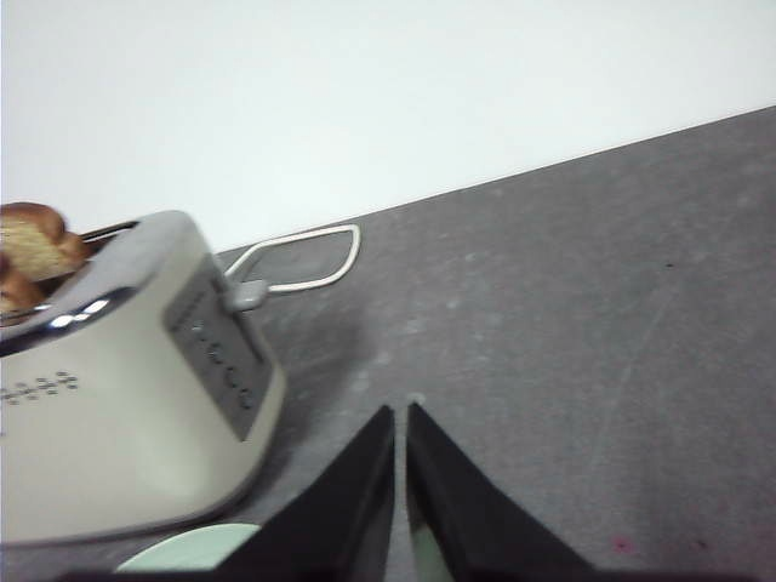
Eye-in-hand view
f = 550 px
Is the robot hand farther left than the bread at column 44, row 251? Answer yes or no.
no
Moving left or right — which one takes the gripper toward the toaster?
left
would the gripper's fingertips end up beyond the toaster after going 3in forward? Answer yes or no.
no
